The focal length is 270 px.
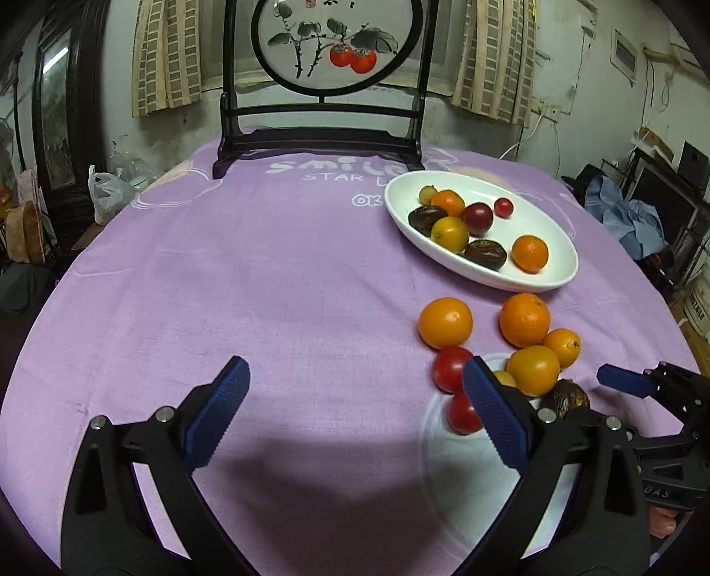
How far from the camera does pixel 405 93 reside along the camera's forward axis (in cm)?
86.3

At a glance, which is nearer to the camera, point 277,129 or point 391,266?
point 391,266

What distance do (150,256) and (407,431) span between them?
282 millimetres

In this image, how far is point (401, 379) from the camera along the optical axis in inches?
6.67

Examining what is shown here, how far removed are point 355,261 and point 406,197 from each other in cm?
13.4

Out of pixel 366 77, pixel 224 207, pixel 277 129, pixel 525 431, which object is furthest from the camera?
pixel 277 129

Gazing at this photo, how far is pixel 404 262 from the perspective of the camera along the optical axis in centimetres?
25.5

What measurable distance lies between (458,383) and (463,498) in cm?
7.4

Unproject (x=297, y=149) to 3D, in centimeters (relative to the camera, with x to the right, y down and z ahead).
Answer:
(-10.5, -24.2, 45.2)

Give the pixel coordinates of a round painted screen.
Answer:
(335, 40)

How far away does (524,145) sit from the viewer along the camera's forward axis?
0.95 meters

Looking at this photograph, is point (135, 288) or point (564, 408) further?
point (135, 288)

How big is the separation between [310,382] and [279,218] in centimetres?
19.7

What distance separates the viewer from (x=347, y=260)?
25.1 cm

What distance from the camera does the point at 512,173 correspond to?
485 mm

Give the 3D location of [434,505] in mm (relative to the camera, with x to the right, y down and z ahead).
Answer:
(44, 124, 107)

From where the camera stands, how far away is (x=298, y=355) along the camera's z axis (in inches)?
6.90

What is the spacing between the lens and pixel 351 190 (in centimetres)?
35.3

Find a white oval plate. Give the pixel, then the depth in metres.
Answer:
(554,275), 0.250 metres
